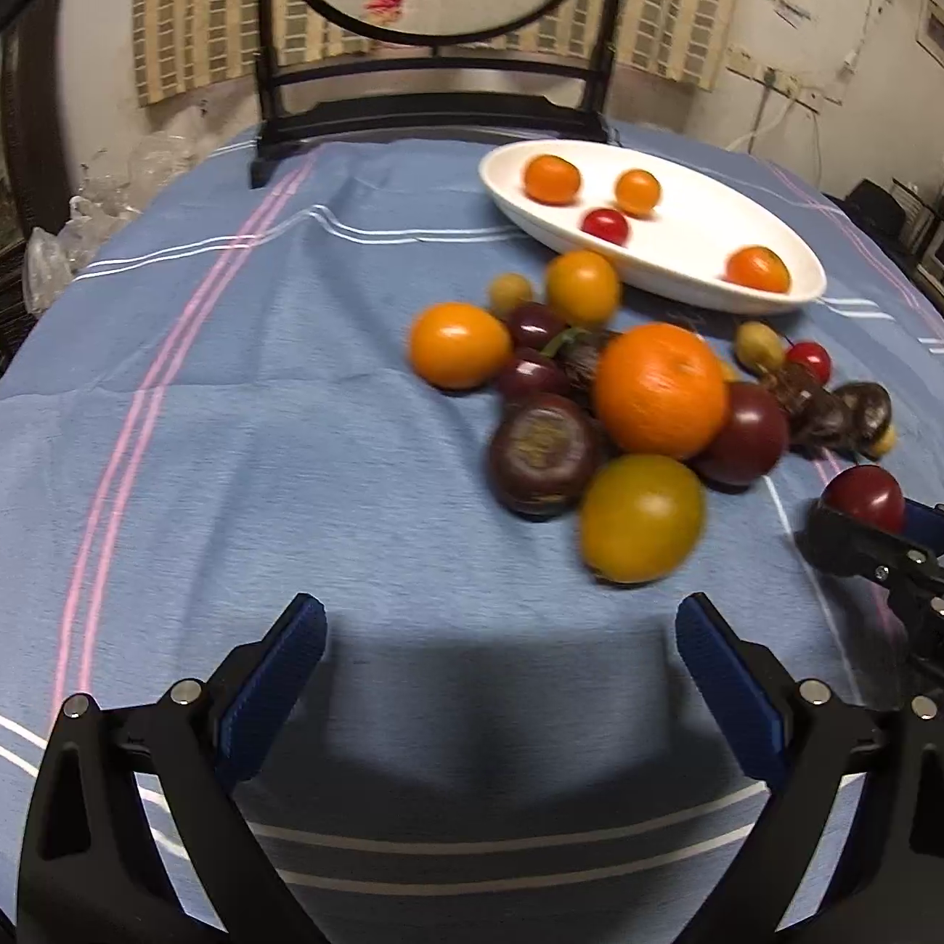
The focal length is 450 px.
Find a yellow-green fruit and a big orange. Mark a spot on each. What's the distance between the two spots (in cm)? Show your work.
Yellow-green fruit: pixel (643, 509), depth ≈ 11.8 cm
Big orange: pixel (659, 388), depth ≈ 12.4 cm
Difference across the image ≈ 3.6 cm
Depth difference = 12.4 - 11.8 = 0.6 cm
Distance = √(difference across the image² + depth difference²) = √(3.6² + 0.6²) = 3.6 cm
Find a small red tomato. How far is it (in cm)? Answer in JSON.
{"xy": [607, 224], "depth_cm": 21.7}
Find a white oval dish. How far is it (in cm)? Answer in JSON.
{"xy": [676, 253], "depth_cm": 25.7}
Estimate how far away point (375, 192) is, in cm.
28.2
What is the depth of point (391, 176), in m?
0.30
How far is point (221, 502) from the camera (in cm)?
13.8
